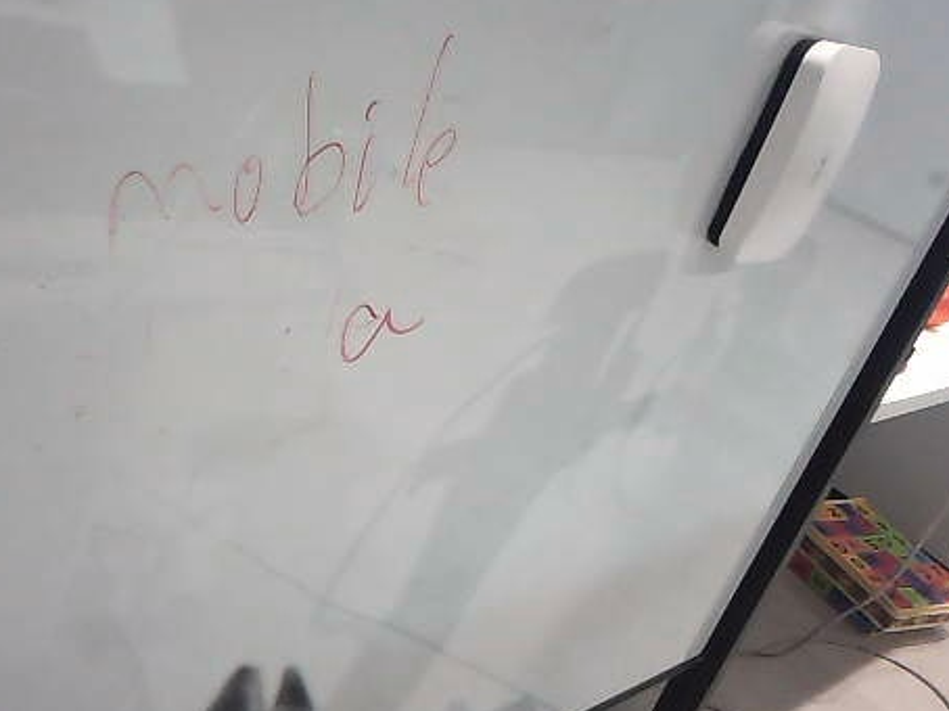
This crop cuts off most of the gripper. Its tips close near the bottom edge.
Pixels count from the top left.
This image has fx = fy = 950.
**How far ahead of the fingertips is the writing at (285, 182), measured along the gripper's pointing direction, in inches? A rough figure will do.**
roughly 11 inches

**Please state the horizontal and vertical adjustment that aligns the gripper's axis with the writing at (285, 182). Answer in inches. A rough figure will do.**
1 inch left, 2 inches down

